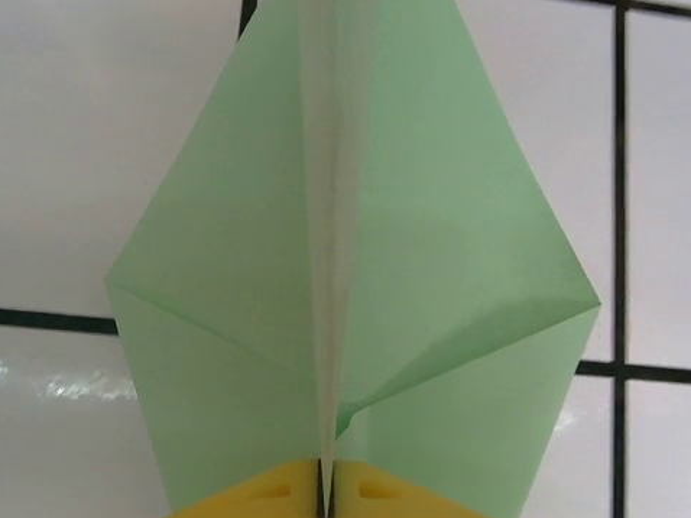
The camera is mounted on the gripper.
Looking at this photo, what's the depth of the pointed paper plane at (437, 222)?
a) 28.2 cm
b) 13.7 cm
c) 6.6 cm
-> b)
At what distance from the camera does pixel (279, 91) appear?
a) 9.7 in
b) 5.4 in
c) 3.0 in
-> b)
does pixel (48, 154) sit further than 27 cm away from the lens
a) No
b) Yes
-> a)
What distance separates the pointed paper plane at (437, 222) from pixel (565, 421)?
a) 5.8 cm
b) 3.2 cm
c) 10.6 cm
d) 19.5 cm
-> a)
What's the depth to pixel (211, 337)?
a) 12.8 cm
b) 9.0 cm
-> a)
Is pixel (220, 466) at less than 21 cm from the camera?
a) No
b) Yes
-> b)
